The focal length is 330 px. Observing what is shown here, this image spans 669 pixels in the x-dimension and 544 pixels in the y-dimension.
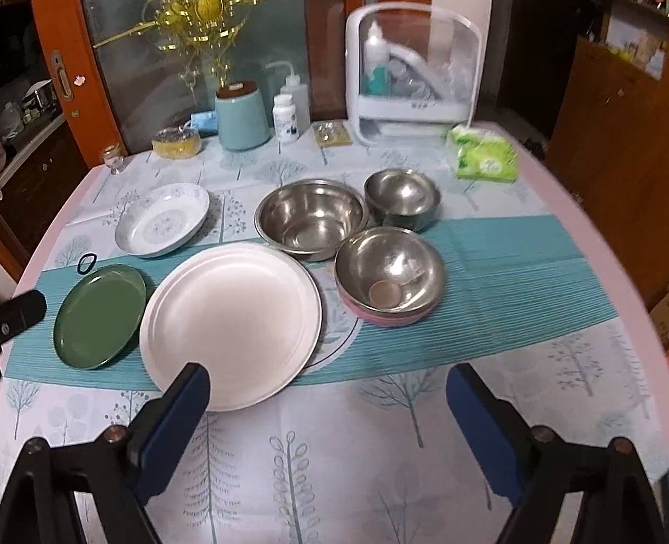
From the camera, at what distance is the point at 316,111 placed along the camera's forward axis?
2.423ft

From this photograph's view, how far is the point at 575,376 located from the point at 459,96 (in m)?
0.546

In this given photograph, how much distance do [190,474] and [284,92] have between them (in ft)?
2.266

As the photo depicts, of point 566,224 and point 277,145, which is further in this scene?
point 277,145

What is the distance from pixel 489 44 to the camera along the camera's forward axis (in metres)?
2.264

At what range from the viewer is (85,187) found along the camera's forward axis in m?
0.606

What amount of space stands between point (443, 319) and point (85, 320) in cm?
49.0

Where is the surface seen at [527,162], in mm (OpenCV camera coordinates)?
(437, -249, 607)

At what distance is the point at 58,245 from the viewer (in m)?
0.476

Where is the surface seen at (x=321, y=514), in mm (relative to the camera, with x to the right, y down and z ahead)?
(-11, 222, 234)

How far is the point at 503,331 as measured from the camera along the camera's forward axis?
0.352 meters

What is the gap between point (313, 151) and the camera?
2.025ft

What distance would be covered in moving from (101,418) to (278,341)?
0.246 meters

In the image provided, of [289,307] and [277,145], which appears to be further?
[277,145]

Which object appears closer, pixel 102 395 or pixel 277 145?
pixel 102 395

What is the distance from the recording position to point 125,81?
56.0 centimetres

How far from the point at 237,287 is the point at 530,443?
38.2 cm

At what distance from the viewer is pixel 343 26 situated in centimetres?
58.3

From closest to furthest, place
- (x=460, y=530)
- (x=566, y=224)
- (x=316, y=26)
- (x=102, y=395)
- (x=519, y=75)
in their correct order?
(x=460, y=530), (x=102, y=395), (x=566, y=224), (x=316, y=26), (x=519, y=75)

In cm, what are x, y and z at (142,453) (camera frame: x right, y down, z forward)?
(-4.9, 4.6, 6.2)

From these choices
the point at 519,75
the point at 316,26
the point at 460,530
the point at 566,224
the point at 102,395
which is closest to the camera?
the point at 460,530

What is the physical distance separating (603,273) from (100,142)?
3.788ft

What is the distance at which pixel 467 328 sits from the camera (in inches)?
14.11
